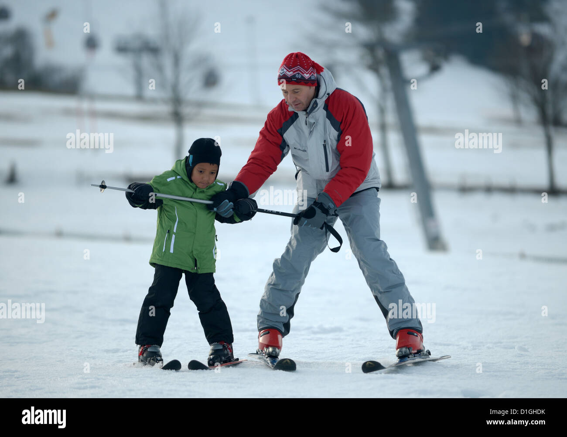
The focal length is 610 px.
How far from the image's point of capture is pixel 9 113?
29.3 meters

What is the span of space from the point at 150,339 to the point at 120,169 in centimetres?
1863

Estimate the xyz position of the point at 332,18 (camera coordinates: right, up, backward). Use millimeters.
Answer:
(1981, 8127, -24875)

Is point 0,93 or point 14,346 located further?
point 0,93

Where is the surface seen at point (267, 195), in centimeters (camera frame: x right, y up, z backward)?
(-44, 63, -1672)

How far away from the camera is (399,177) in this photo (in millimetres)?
24672

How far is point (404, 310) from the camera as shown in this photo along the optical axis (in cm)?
345

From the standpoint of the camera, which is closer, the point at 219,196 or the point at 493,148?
the point at 219,196

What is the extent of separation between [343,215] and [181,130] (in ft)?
65.0

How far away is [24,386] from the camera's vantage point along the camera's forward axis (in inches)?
118

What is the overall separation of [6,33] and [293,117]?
47.1m

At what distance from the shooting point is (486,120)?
38.4m

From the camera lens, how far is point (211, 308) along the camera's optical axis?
357 centimetres

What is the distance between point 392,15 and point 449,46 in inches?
352

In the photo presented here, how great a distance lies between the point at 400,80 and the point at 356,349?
24.5 feet

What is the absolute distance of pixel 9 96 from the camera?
3412 centimetres

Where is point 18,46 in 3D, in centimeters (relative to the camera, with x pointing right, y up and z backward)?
(-1949, 1266, -4494)

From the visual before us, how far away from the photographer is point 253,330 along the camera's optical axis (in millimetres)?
4719

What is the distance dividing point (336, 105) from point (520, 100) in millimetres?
22784
